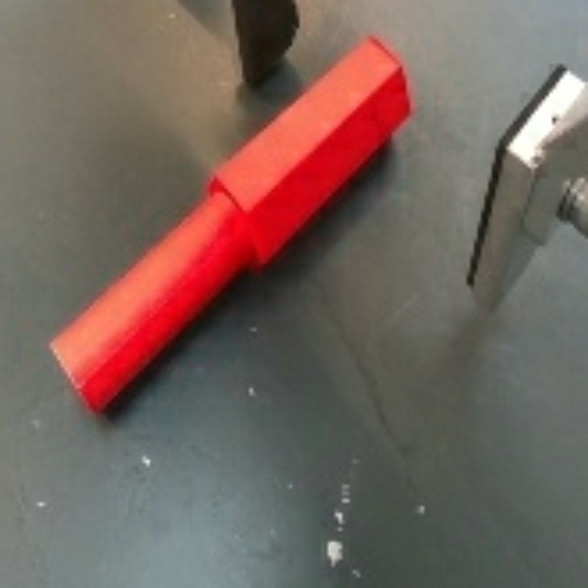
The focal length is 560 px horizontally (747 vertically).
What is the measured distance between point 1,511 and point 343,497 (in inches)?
2.86

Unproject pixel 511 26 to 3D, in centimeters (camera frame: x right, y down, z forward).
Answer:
(7.4, -6.8, 18.1)

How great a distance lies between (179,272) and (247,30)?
0.243ft

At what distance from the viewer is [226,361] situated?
13.6 centimetres

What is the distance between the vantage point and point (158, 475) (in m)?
0.126

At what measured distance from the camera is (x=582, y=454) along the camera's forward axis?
12.7 cm

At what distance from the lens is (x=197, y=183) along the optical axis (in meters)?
0.155

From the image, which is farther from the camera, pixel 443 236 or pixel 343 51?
pixel 343 51

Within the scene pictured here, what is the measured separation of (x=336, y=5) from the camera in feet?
0.600

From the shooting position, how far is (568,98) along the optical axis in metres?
0.110

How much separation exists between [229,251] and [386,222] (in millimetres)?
46

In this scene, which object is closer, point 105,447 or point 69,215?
point 105,447

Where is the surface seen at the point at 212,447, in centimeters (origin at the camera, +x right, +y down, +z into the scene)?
(-1.8, 2.6, 12.8)

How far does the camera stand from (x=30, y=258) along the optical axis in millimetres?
146

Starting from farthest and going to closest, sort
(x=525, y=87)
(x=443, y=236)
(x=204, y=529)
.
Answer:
(x=525, y=87) → (x=443, y=236) → (x=204, y=529)

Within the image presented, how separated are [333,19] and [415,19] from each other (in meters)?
0.028

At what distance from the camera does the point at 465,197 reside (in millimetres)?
154

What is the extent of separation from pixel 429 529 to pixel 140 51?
0.133 metres

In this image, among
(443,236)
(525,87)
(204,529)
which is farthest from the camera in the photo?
(525,87)

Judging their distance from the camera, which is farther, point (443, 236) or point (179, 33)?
point (179, 33)

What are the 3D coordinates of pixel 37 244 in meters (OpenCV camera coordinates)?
(-0.066, -0.010, 0.148)

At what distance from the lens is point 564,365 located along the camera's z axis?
0.136 m

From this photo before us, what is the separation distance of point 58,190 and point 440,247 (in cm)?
10.4
